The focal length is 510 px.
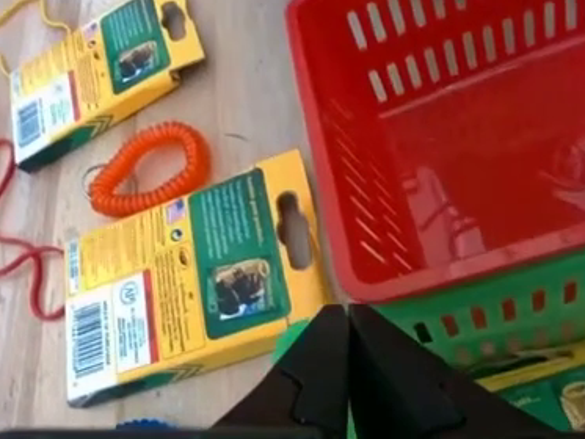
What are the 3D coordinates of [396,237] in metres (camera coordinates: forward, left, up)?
(0.162, -0.033, -0.006)

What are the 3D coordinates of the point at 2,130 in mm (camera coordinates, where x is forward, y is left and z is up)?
(302, 172, 52)

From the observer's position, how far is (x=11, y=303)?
24.2cm

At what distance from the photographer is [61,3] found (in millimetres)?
333

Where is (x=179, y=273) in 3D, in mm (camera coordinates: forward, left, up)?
(198, 44, -21)

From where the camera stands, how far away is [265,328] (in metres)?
0.17

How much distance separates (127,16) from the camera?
27.9 centimetres

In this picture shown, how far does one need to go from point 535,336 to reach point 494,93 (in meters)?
0.09

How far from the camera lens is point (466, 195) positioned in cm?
17.6

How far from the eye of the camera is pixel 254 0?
0.26 m

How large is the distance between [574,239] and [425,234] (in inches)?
2.90

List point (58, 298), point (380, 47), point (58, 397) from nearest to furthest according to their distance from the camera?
point (380, 47) < point (58, 397) < point (58, 298)

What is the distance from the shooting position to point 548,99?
178 mm

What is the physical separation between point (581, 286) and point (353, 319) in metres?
0.06

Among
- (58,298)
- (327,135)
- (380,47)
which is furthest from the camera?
(58,298)

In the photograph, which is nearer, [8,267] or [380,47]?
[380,47]

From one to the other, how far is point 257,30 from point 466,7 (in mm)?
111

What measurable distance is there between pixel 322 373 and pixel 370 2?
137 mm

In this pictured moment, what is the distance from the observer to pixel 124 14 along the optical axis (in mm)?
281

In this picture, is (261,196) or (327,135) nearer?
(327,135)

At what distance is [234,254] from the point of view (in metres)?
0.19

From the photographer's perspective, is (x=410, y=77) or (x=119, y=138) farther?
(x=119, y=138)

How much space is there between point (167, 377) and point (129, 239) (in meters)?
0.06
